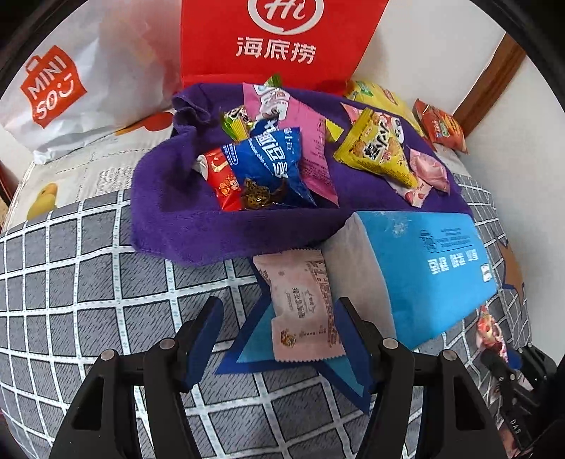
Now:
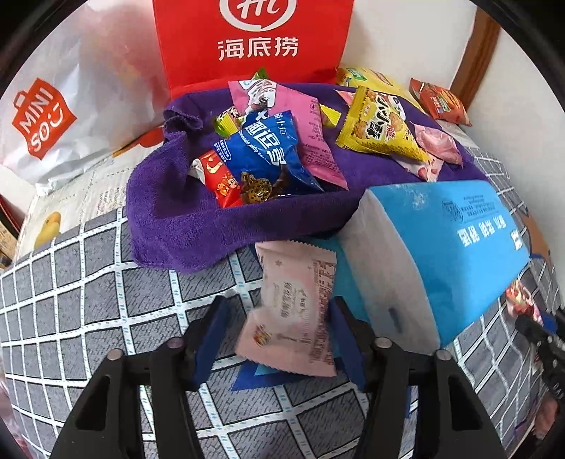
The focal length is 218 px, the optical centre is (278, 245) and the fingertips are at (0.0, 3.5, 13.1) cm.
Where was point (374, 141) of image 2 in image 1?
[369, 161]
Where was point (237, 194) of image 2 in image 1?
[237, 196]
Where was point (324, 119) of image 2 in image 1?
[327, 135]
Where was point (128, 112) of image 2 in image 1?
[137, 92]
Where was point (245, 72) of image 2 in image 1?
[259, 72]
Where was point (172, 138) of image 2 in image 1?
[182, 131]
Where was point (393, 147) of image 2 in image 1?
[386, 170]
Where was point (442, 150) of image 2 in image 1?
[432, 177]
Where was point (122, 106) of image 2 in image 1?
[133, 85]
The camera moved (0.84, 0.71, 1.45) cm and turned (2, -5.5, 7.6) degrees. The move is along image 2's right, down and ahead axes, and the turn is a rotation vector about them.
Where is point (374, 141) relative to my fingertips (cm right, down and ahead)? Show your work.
In image 1: (369, 161)
Lens distortion: too large to triangulate
Estimated depth: about 17.0 cm
Right of the camera: about 8.8 cm
Down from the camera: about -9.5 cm
From the fingertips = (right, down, depth) - fingertips = (8.8, -9.5, 17.0) - (0.0, 3.5, 13.1) = (8.8, -13.0, 3.9) cm
Is that point where the fingertips would close? no
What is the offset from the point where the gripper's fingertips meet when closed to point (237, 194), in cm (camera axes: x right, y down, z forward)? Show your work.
In image 1: (237, 196)
Lens distortion: small
Corrected for the turn = (237, 196) rotated by (-2, 5.5, -7.6) degrees = (253, 209)
Shift in x = 253 - 237 = 16 px
Pixels from centre = 253 - 278 = -25 px
Depth = (focal length * move right - pixels from centre * move ahead) / shift = (218 * 0.84 - (-25) * 1.45) / 16 = (183.12 - (-36.25)) / 16 = 219.37 / 16 = 13.7 cm
Right of the camera = (x - centre x) * depth / focal length = (237 - 278) * 13.7 / 218 = -2.6 cm
Down from the camera = (y - centre y) * depth / focal length = (194 - 245) * 13.7 / 218 = -3.2 cm
From the fingertips = (right, down, depth) - fingertips = (-2.6, -3.2, 13.7) - (0.0, 3.5, 13.1) = (-2.6, -6.7, 0.6) cm
Is that point where the fingertips would close? no
